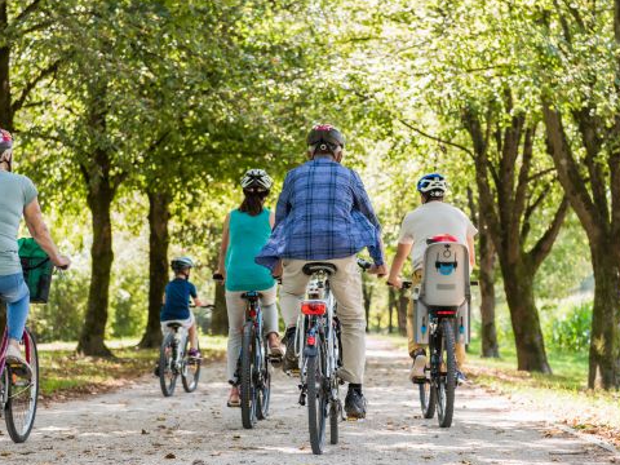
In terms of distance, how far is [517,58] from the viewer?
108ft

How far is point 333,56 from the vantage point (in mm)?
47067

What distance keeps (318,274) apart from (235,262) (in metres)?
3.98

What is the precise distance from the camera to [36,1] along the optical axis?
101ft

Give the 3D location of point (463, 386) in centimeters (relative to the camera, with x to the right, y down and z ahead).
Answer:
(217, 219, 3279)

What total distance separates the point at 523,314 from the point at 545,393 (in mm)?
17389

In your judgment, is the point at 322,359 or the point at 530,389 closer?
the point at 322,359

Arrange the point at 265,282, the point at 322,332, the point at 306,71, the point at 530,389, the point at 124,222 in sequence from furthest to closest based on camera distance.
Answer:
the point at 124,222
the point at 306,71
the point at 530,389
the point at 265,282
the point at 322,332

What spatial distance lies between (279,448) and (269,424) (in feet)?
12.2

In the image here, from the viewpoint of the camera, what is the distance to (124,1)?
31.4m

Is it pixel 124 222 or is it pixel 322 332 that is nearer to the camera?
pixel 322 332

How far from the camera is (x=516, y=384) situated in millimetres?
33544

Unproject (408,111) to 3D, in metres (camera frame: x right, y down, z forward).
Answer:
(2.09, -2.55, 48.76)

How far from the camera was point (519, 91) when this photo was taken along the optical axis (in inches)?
1395

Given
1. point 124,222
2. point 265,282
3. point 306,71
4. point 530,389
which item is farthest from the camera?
point 124,222

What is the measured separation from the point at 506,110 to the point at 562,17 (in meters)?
11.6

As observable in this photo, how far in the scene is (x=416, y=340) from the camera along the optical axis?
20.2 metres

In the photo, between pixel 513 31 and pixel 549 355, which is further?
pixel 549 355

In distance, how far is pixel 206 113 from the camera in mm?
41493

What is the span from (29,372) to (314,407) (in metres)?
2.51

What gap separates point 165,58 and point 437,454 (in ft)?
54.2

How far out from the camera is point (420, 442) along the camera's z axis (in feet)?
58.1

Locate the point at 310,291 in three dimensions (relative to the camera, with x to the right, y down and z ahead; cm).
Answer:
(0, 40, 1570)
